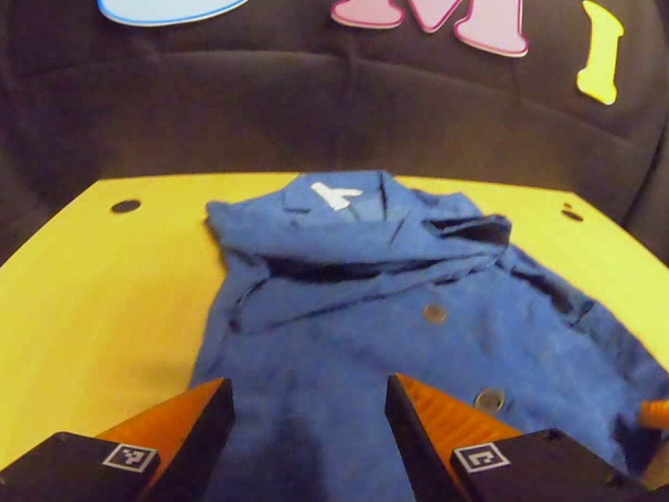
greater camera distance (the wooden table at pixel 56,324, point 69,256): Point 69,256.
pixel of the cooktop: Can't see any cooktop.
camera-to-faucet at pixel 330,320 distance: Not in frame.
